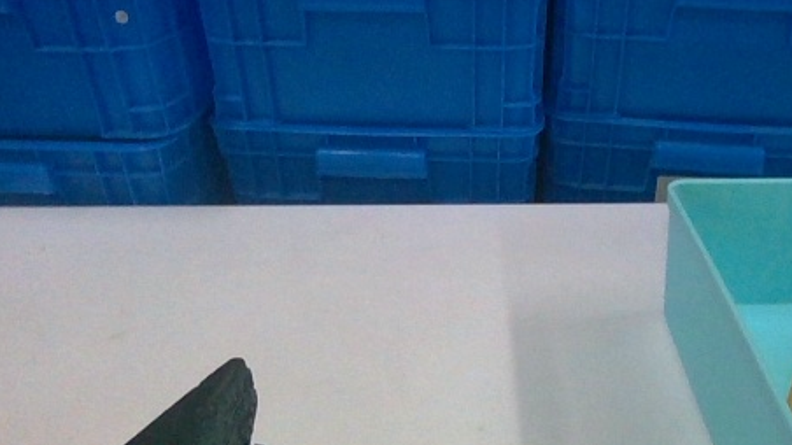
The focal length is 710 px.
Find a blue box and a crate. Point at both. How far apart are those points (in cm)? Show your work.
Blue box: at (715, 37), depth ≈ 64.0 cm
Crate: at (326, 32), depth ≈ 61.0 cm
Difference in the image plane ≈ 34.4 cm
Depth difference = 64.0 - 61.0 = 3.0 cm
Straight-line distance = sqrt(difference in the image plane^2 + depth difference^2) = sqrt(34.4^2 + 3.0^2) = 34.5 cm
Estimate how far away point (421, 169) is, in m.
0.662
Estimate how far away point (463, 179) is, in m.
0.681
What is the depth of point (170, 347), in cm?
47.4
